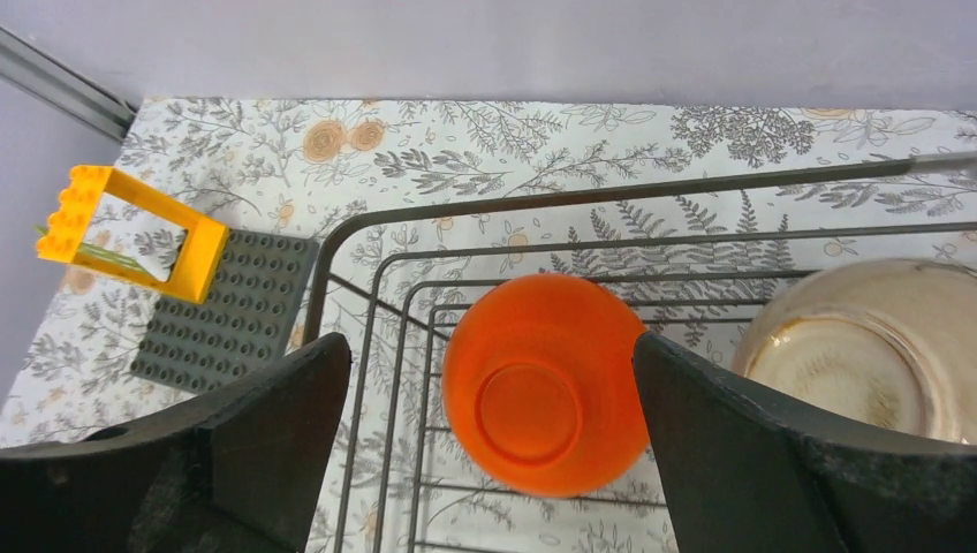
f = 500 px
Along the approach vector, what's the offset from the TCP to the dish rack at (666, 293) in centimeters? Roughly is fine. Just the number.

10

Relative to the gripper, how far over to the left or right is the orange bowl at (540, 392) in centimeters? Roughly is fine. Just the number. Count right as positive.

+2

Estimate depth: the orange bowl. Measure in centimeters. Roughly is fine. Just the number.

21

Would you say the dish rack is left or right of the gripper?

right

